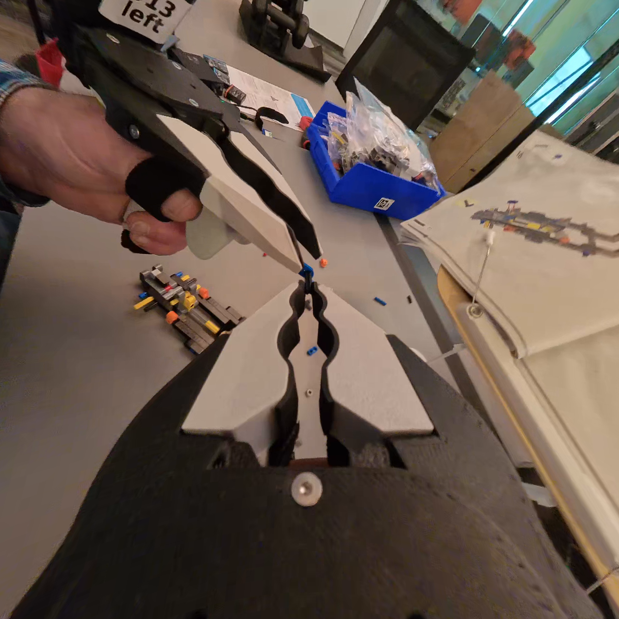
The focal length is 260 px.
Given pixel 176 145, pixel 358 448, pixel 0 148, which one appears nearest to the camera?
pixel 358 448

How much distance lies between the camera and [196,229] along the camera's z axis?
0.16 meters

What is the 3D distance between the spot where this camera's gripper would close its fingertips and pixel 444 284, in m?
0.19

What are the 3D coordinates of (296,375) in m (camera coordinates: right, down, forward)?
(-0.016, 0.083, 0.326)

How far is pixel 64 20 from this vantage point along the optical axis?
133 mm

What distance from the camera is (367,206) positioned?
1.968 feet

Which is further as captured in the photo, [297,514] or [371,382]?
[371,382]

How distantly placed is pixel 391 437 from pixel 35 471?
27.3 centimetres

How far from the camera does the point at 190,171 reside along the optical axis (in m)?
0.13

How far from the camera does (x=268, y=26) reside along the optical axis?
2.793 ft

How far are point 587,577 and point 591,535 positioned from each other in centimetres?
23.0

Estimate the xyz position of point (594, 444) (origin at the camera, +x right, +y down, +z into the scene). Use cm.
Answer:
(21.6, 10.2, 19.7)

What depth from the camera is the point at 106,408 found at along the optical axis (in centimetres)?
22.8

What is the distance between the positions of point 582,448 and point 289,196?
287mm

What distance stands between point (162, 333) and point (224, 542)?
278mm

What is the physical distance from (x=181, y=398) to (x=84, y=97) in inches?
7.25

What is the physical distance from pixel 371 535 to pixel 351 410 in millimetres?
27

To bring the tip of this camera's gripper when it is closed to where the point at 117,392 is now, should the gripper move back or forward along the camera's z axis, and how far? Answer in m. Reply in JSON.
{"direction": "forward", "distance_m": 0.085}

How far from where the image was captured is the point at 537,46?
3983 millimetres

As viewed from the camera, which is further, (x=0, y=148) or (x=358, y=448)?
(x=0, y=148)

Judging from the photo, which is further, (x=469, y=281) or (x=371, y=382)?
(x=469, y=281)

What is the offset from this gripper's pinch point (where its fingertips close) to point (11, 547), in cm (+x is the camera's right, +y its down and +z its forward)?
(-19.7, 17.2, 1.9)

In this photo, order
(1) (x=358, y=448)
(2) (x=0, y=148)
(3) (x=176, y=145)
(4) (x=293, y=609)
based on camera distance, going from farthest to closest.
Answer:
(2) (x=0, y=148) > (3) (x=176, y=145) > (1) (x=358, y=448) > (4) (x=293, y=609)

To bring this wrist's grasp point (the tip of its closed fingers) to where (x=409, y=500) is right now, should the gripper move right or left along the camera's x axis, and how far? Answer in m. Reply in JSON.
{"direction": "right", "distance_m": 0.018}

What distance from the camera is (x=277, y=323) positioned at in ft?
0.33

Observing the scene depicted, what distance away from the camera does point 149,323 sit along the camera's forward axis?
279 millimetres

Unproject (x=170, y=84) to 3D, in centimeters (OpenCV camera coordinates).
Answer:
(-7.8, -12.7, 14.6)
